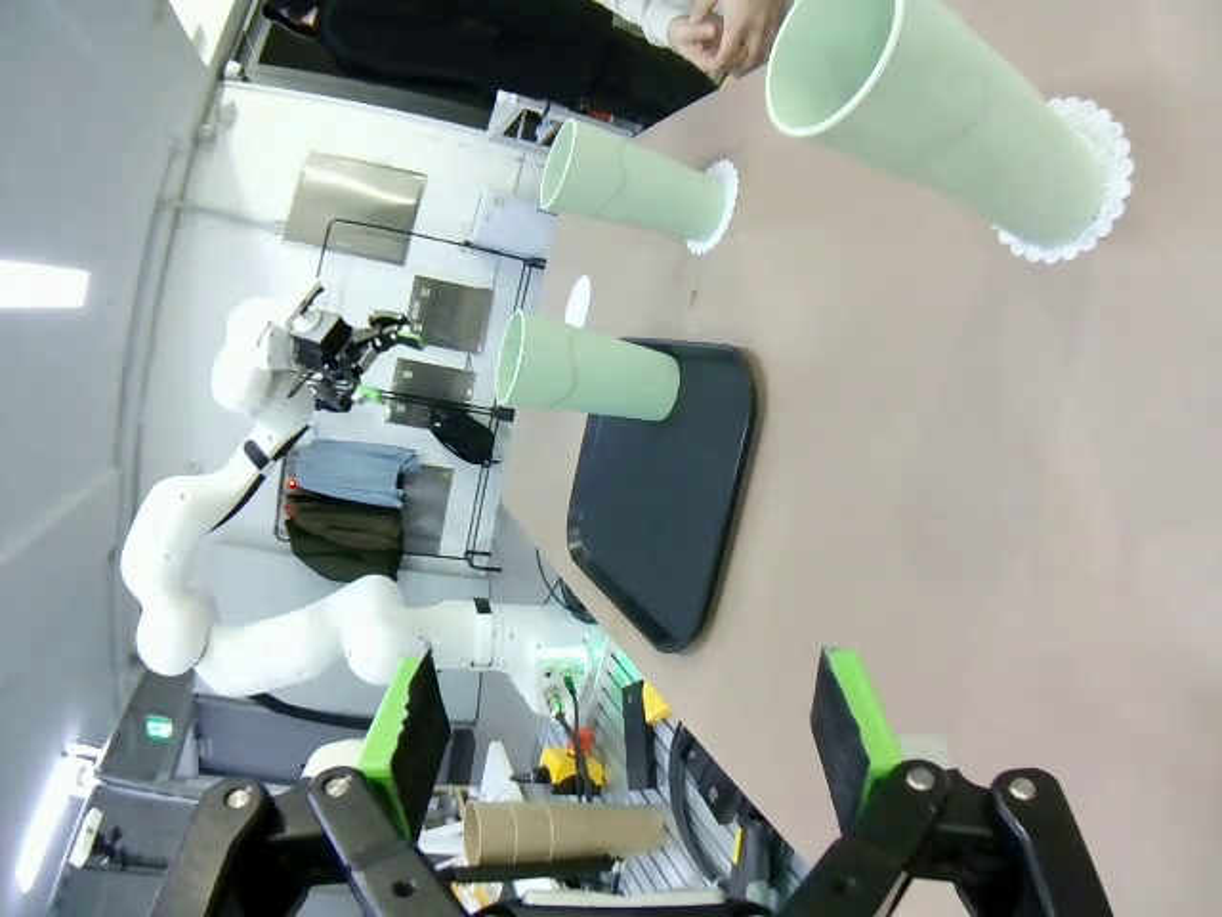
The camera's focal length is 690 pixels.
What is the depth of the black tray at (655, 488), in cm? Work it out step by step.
Physical span ~ 26.2 cm
Edges: (629, 618), (688, 343)
Span in pixels = sqrt((688 - 629)**2 + (618 - 343)**2) = 281 px
Distance from the camera = focal length * physical span / span in pixels = 690 * 26.2 / 281 = 64.3 cm
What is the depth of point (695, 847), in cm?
73.6
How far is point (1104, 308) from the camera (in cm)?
25.8
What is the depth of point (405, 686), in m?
0.12
